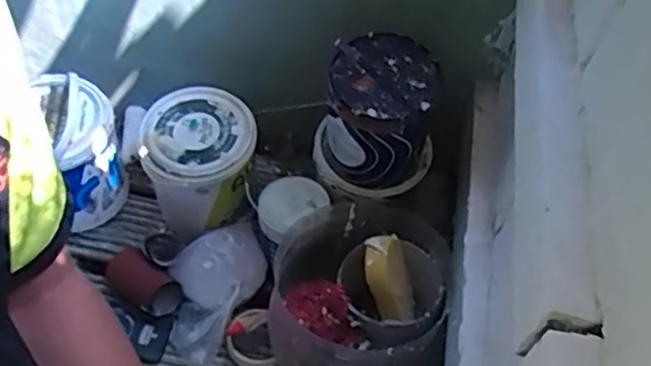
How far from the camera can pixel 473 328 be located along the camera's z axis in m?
0.79

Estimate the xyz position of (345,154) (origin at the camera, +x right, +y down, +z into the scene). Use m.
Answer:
(0.028, -0.040, 0.959)

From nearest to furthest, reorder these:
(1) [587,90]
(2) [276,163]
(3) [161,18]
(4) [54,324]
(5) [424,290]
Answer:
(4) [54,324] < (1) [587,90] < (5) [424,290] < (3) [161,18] < (2) [276,163]

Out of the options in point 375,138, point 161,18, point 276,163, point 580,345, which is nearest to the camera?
point 580,345

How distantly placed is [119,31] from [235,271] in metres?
0.44

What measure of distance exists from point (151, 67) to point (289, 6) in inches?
12.00

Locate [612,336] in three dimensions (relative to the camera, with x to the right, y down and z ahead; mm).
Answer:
(200, 107, 474)

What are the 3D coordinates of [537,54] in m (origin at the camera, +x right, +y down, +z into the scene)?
(0.224, -0.135, 0.715)

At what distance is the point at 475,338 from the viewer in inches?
30.54

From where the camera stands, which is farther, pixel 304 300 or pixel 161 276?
pixel 161 276

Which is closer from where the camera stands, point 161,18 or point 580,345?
point 580,345

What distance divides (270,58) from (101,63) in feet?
1.05

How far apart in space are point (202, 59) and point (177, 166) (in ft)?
0.64

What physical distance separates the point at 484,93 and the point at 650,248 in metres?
0.61

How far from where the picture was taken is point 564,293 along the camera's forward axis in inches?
21.03

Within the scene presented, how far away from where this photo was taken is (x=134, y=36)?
3.608 feet

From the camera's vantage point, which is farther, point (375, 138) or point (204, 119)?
point (204, 119)

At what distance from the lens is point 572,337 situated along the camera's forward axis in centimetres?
48.4

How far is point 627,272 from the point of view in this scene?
47.8 cm

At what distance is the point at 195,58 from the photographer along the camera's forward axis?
3.562 feet

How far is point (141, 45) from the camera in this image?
3.637 feet

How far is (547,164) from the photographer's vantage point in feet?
2.16

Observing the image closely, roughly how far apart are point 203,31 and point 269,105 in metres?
0.15
